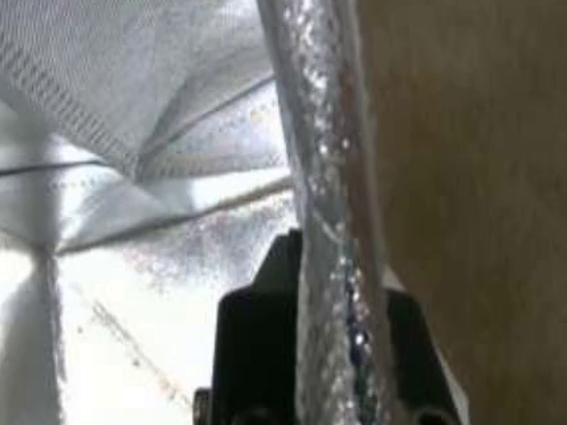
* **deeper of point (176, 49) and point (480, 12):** Point (480, 12)
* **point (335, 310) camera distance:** 0.092 m
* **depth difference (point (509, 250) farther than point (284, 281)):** 0.578 m
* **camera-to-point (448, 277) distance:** 0.672 m
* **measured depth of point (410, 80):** 0.779 m
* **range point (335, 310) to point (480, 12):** 0.819 m
